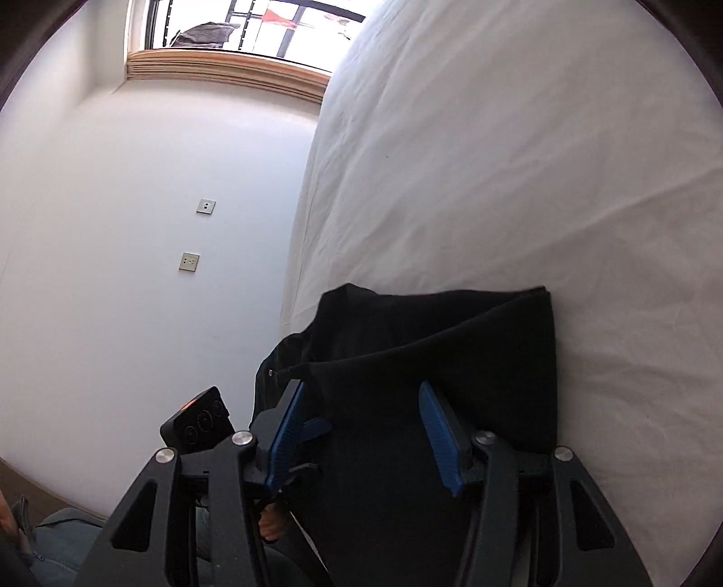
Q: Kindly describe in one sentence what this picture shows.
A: The picture shows a black piece of fabric lying on a pale, wrinkled sheet in front of a two-fingered gripper, with a white wall and a bright window in the background.
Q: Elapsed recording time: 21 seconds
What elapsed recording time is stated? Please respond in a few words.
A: 21 seconds
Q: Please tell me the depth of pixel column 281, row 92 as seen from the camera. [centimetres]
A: 163.7cm.
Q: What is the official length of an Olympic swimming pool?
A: An Olympic swimming pool is officially 50 metres long.
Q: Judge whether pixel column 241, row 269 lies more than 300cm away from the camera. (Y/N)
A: N.
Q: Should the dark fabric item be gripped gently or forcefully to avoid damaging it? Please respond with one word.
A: Gently
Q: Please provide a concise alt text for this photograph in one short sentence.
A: A gripper with blue-tipped fingers is positioned over black fabric on a pale sheet.
